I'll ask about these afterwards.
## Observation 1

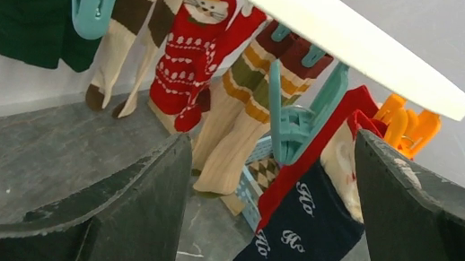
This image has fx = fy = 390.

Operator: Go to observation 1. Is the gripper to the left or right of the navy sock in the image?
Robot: left
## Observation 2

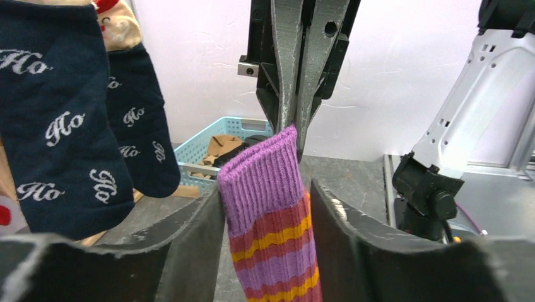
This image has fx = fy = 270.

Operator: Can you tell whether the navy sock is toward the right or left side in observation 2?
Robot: left
